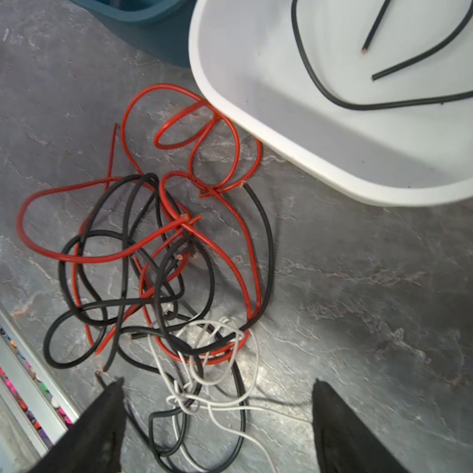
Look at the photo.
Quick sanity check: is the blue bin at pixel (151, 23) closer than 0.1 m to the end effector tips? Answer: No
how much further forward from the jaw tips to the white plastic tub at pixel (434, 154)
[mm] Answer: 95 mm
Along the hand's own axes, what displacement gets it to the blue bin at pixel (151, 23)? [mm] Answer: Left: 37 mm, then up: 120 mm, then forward: 139 mm
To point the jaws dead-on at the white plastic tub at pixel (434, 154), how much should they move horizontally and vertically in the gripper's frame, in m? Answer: Right: 0.123 m, then up: 0.057 m
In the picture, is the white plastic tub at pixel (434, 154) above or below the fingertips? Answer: Above
